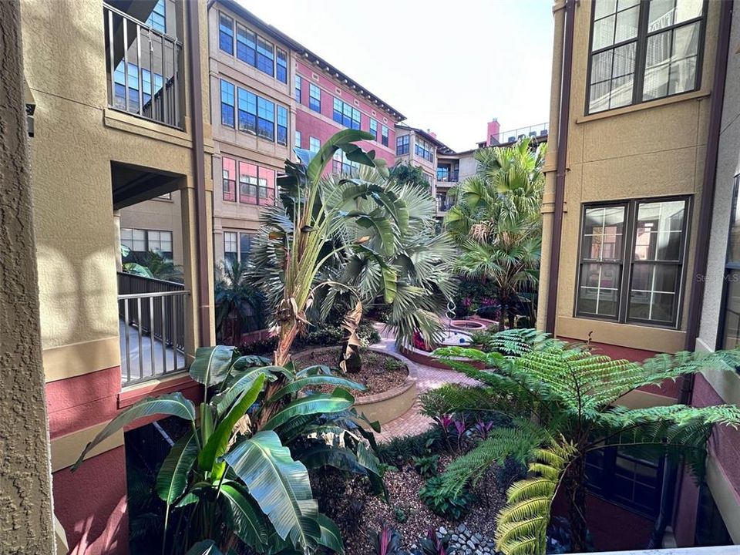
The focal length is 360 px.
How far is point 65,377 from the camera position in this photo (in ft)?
12.3

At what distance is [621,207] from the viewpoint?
5.28 meters

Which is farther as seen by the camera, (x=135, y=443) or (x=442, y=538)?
(x=135, y=443)

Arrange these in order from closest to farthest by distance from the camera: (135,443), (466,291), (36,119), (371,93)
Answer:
(36,119) → (135,443) → (466,291) → (371,93)

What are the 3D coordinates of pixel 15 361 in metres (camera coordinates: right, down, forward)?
(-0.89, 0.21, 0.89)

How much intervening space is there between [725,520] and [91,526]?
6.50 m

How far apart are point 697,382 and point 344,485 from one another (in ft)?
16.6

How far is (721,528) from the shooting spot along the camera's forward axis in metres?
3.71

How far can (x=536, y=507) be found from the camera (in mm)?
3148

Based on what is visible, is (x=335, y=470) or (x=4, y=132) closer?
(x=4, y=132)

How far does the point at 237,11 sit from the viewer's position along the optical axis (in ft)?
51.3

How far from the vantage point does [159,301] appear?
26.2 feet

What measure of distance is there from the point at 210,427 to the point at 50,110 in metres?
3.70

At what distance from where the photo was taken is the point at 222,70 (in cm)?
1567

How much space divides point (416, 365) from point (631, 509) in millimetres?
6641

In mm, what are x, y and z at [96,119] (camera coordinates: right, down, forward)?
(-3053, -1770, 3975)

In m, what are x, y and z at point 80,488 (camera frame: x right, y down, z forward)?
(-3.15, 2.29, 3.87)

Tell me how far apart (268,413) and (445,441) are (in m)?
3.73

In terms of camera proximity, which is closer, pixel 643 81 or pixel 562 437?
pixel 562 437

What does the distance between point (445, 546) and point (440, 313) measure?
16.3 ft

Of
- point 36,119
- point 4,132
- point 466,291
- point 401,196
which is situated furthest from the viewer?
point 466,291

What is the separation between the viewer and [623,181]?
17.0 ft

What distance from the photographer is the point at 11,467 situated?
0.87m
